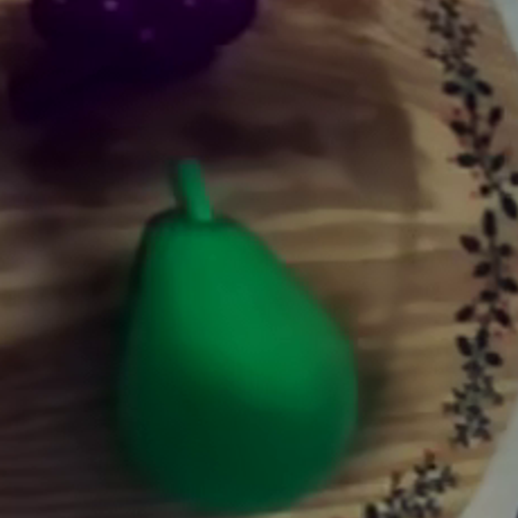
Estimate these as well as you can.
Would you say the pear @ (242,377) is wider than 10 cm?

No

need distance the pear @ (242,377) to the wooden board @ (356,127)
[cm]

The distance is about 10.0 cm.

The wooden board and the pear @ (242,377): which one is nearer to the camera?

It looks like the pear is nearer.

